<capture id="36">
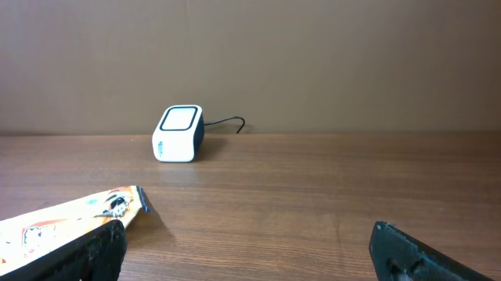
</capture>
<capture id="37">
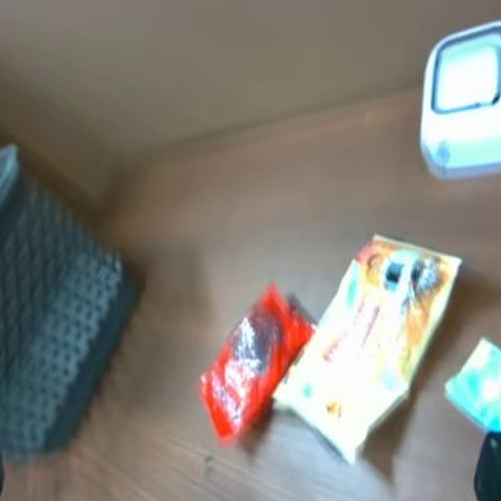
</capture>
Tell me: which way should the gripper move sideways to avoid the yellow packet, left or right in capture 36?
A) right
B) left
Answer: A) right
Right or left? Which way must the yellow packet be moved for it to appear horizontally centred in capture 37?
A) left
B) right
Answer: A) left
